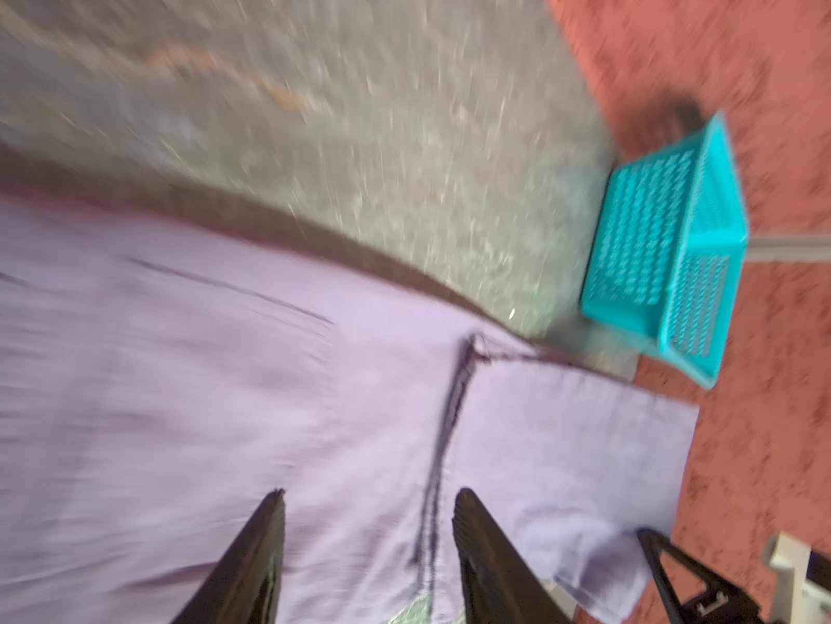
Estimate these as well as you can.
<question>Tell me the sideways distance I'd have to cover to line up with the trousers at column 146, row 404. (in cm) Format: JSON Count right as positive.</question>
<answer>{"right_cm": -10.6}</answer>
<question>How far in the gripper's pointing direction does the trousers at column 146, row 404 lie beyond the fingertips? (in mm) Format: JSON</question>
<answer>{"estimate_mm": 71}</answer>
